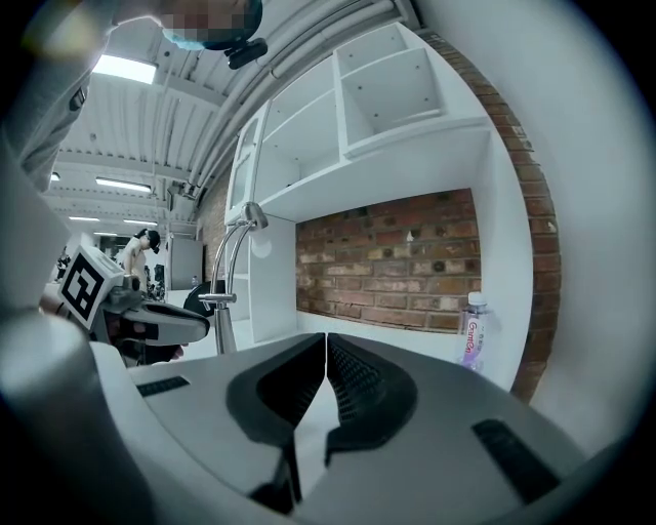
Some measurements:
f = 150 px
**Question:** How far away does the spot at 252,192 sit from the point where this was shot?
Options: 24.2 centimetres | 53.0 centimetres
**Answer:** 53.0 centimetres

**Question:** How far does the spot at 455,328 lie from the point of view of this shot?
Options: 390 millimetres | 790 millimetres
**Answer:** 390 millimetres

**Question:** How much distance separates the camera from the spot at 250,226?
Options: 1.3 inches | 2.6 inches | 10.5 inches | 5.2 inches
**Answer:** 10.5 inches

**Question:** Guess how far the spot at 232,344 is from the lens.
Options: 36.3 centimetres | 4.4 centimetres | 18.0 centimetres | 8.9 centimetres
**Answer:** 18.0 centimetres

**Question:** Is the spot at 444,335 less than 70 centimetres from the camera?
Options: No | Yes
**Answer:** Yes

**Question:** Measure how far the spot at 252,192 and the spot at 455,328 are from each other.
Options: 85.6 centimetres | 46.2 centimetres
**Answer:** 85.6 centimetres

